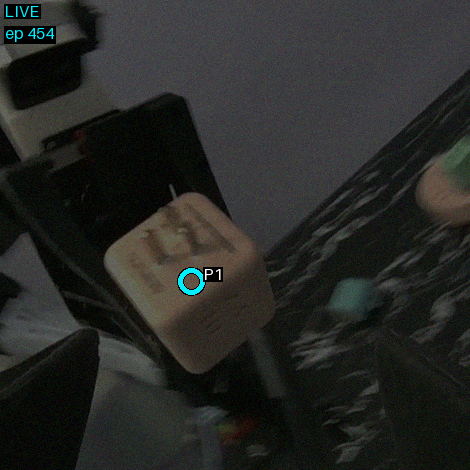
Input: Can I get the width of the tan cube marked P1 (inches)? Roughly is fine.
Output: ~2 inches
